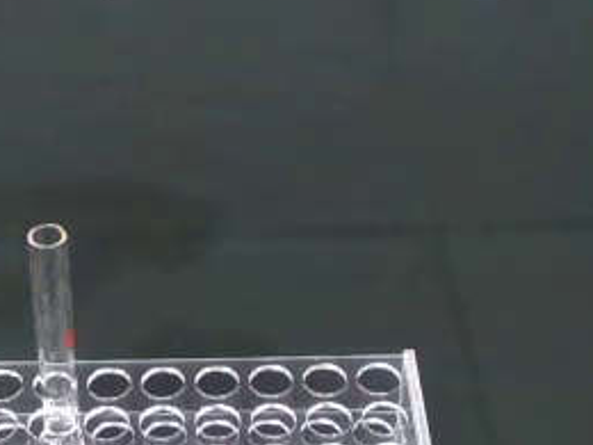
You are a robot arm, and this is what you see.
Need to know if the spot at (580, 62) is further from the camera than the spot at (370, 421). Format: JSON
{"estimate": true}
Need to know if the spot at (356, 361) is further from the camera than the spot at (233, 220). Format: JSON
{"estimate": false}
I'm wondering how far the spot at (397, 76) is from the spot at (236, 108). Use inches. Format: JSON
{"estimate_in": 4.6}
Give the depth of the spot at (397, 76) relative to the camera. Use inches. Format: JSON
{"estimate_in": 37.5}
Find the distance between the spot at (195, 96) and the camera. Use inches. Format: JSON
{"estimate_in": 36.4}
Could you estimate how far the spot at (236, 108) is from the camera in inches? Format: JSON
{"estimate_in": 36.1}
